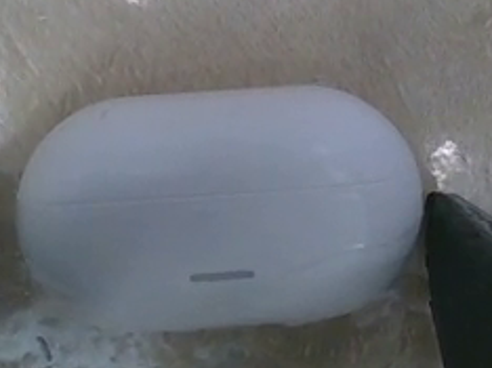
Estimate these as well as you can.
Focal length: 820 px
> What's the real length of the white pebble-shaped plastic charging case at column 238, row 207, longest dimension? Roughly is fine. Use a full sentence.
In the real world, the longest dimension of the white pebble-shaped plastic charging case at column 238, row 207 is about 7 cm.
